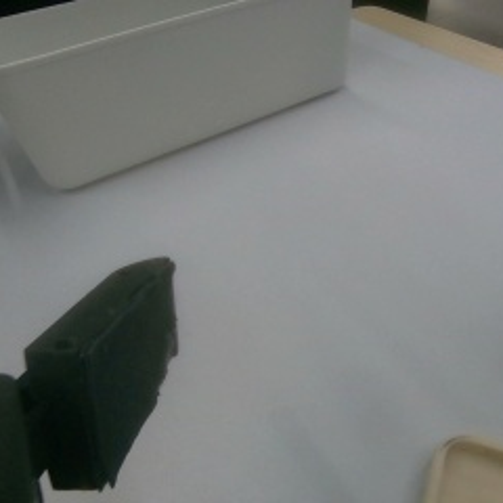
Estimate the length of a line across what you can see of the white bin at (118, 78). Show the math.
Real size ~ 25.6 cm
Edges: (0, 111), (347, 32)
Size in pixels = sqrt((347 - 0)**2 + (111 - 32)**2) = 356 px
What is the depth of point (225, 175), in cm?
32.7
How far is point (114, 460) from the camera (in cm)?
7.0
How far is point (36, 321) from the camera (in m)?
0.244
